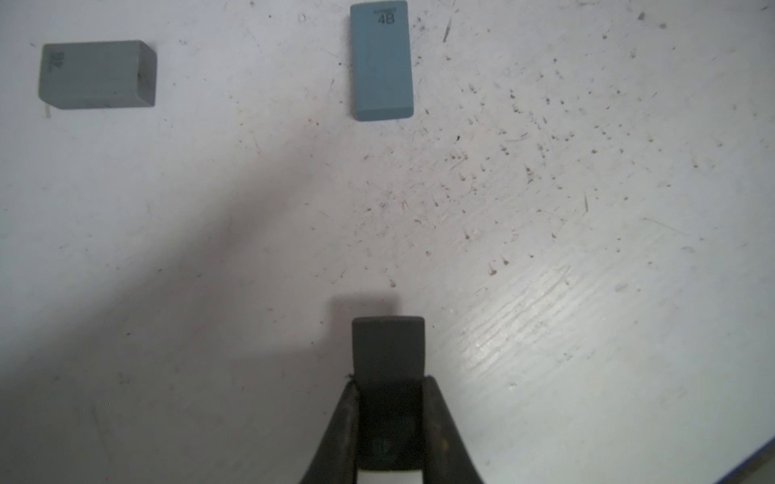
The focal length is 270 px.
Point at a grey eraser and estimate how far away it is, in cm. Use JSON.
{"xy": [97, 74], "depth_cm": 11.7}
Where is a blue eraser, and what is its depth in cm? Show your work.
Location: (381, 63)
Endpoints: (350, 61), (411, 59)
Size in pixels = √((411 − 350)² + (61 − 59)²) = 61 px
True size ≈ 2.5 cm
Distance from the camera = focal length × true size ÷ size in pixels = 270 × 2.5 ÷ 61 = 11.1 cm
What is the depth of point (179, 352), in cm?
11.7
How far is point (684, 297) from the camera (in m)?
0.111
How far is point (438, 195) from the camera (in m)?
0.118
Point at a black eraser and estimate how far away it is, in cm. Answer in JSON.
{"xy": [387, 357], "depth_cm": 8.9}
